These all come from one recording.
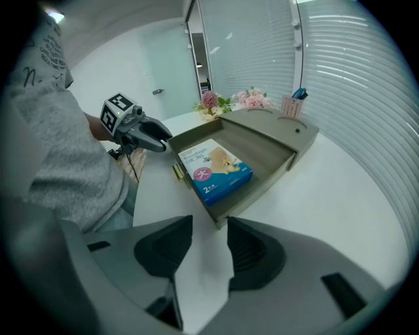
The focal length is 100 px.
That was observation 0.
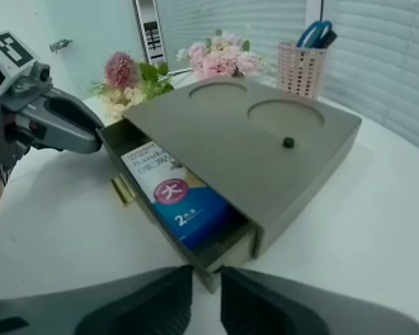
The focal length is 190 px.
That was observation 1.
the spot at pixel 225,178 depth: 133 mm
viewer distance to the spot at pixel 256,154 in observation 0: 177 mm
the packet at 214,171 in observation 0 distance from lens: 146 mm
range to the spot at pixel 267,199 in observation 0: 131 mm
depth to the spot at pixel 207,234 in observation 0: 111 mm
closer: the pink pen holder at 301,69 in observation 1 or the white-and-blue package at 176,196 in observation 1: The white-and-blue package
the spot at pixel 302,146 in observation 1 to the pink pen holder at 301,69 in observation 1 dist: 199 mm
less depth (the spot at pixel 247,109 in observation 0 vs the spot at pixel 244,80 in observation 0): The spot at pixel 247,109 in observation 0
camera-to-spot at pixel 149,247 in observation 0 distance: 39 mm
